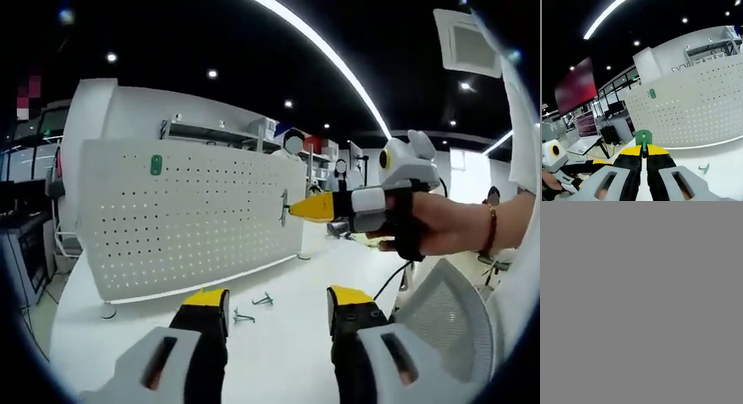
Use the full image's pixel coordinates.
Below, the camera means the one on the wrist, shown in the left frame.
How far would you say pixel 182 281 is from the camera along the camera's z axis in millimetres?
382

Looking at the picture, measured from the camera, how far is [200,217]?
411mm

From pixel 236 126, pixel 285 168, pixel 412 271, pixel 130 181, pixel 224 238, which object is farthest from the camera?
pixel 236 126

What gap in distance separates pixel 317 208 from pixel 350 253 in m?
0.673

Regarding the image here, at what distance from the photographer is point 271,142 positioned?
10.005 ft

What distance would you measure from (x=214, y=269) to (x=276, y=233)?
0.243 metres

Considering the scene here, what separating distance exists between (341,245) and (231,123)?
306.3 cm

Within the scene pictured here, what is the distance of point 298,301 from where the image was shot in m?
0.397

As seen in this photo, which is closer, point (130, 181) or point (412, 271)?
point (130, 181)

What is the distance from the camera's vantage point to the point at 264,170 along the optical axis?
53.6cm

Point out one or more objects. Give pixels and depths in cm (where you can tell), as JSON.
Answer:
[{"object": "white pegboard mounting plate", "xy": [194, 220], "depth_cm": 39.9}, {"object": "hook assembly", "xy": [285, 206]}, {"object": "white table", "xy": [279, 344], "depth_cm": 25.1}]

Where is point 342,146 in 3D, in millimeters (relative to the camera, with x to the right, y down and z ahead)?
(2312, -2036, 5513)

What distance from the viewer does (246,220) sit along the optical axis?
510 millimetres

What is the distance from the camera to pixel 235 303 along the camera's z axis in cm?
37.5

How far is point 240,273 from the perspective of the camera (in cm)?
52.1

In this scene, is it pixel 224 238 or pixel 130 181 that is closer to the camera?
pixel 130 181

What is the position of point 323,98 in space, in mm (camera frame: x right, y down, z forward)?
(1066, -2365, 3290)

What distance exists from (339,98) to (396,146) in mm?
3989
